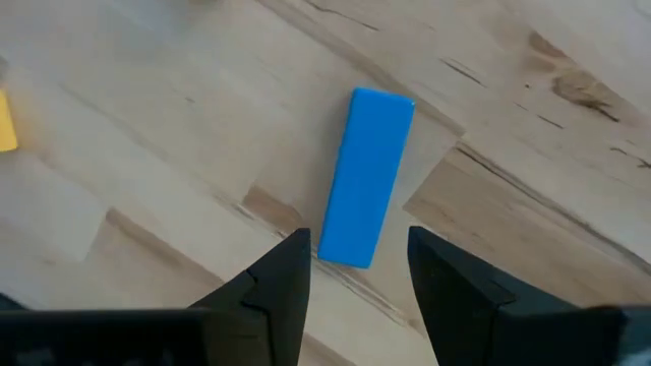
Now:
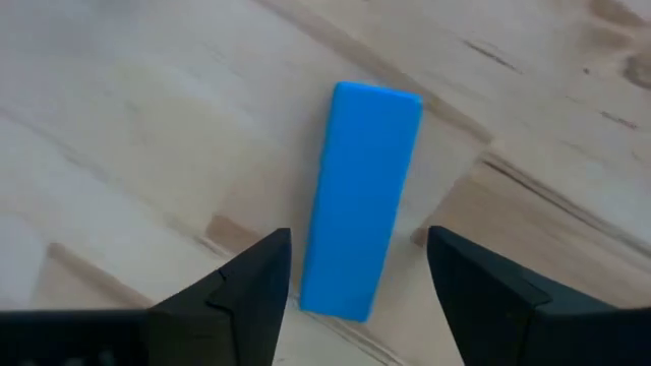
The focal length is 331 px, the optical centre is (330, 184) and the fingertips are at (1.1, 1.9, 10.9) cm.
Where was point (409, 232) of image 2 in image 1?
[402, 202]
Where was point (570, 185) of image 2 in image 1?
[520, 169]
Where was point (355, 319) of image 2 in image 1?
[359, 266]
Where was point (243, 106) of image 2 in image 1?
[278, 103]
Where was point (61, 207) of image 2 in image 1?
[122, 179]
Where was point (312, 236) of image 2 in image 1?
[330, 207]
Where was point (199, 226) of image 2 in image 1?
[238, 196]
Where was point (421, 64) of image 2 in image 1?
[412, 75]
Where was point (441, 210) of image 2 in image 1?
[427, 185]
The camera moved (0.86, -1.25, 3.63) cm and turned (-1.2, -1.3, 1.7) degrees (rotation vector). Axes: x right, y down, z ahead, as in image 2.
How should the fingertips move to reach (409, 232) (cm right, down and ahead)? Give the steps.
Match in image 1: (402, 202)
Lens distortion: small
Corrected for the turn = (402, 202) rotated by (1.2, 1.3, -1.7) degrees = (410, 193)
Parallax in y = 193 - 232 = -39 px
Pixels from centre = 193 - 184 = 9 px
Depth = (focal length * move down - pixels from centre * move ahead) / parallax = (331 * (-1.25) - 9 * 3.63) / (-39) = (-413.75 - 32.67) / (-39) = -446.42 / (-39) = 11.4 cm
Right of the camera = (x - centre x) * depth / focal length = (409 - 330) * 11.4 / 331 = 2.7 cm
Down from the camera = (y - centre y) * depth / focal length = (232 - 184) * 11.4 / 331 = 1.7 cm
From the fingertips = (right, down, depth) - fingertips = (2.7, 1.7, 11.4) - (1.1, 1.9, 10.9) = (1.6, -0.2, 0.5) cm
If I closed now, would that point be between the fingertips? maybe
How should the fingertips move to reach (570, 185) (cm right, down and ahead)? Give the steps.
Match in image 1: (520, 169)
Lens distortion: small
Corrected for the turn = (520, 169) rotated by (1.2, 1.3, -1.7) degrees = (530, 156)
Parallax in x = 530 - 570 = -40 px
Pixels from centre = 530 - 330 = 200 px
Depth = (focal length * move right - pixels from centre * move ahead) / parallax = (331 * 0.86 - 200 * 3.63) / (-40) = (284.66 - 726) / (-40) = -441.34 / (-40) = 11.0 cm
Right of the camera = (x - centre x) * depth / focal length = (570 - 330) * 11.0 / 331 = 8.0 cm
Down from the camera = (y - centre y) * depth / focal length = (185 - 184) * 11.0 / 331 = 0.0 cm
From the fingertips = (right, down, depth) - fingertips = (8.0, 0.0, 11.0) - (1.1, 1.9, 10.9) = (6.9, -1.9, 0.1) cm
If I closed now, would that point be between the fingertips? no
